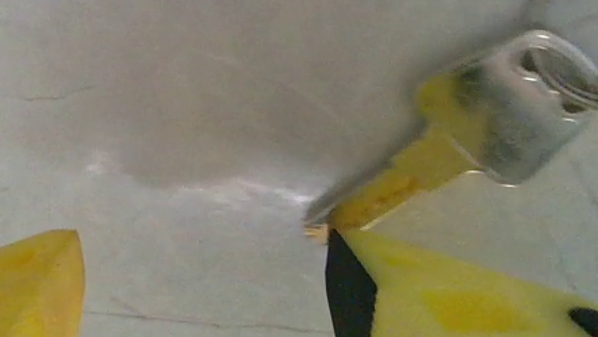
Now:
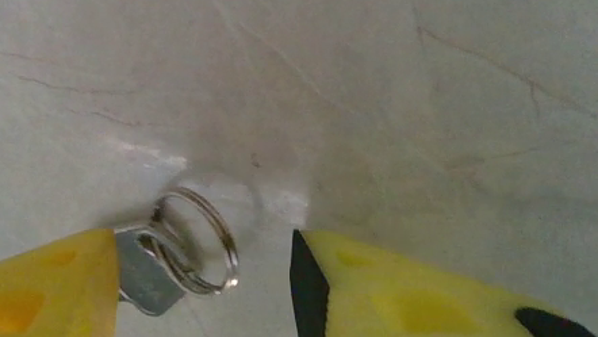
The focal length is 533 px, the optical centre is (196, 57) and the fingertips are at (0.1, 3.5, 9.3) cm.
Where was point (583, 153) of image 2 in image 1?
out of view
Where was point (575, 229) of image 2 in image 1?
out of view
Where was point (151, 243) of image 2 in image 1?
[534, 63]
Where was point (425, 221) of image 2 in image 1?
out of view
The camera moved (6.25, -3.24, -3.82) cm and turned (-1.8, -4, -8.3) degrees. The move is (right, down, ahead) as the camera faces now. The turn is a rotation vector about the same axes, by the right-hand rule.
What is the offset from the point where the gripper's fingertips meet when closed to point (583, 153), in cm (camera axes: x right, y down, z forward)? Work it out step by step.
Same point in image 1: out of view, so can't triangulate
Depth by eye: about 7.7 cm
Right of the camera = (x - centre x) * depth / focal length = (583 - 196) * 7.7 / 533 = 5.6 cm
Down from the camera = (y - centre y) * depth / focal length = (153 - 57) * 7.7 / 533 = 1.4 cm
From the fingertips = (right, down, depth) - fingertips = (5.6, 1.4, 7.7) - (0.1, 3.5, 9.3) = (5.5, -2.1, -1.6) cm
Between the fingers? no
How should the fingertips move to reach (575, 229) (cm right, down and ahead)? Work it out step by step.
Same point in image 1: out of view, so can't triangulate
Depth by eye: about 8.1 cm
Right of the camera = (x - centre x) * depth / focal length = (575 - 196) * 8.1 / 533 = 5.8 cm
Down from the camera = (y - centre y) * depth / focal length = (229 - 57) * 8.1 / 533 = 2.6 cm
From the fingertips = (right, down, depth) - fingertips = (5.8, 2.6, 8.1) - (0.1, 3.5, 9.3) = (5.7, -0.9, -1.2) cm
Between the fingers? no
